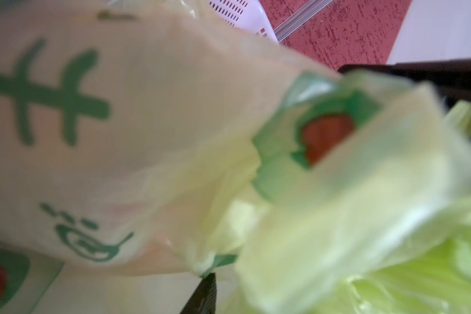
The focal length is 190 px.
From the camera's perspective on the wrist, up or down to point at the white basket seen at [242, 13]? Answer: up
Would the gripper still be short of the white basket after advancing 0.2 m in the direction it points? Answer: yep
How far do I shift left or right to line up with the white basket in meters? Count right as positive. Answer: -0.024
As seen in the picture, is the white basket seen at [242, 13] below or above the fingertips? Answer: above
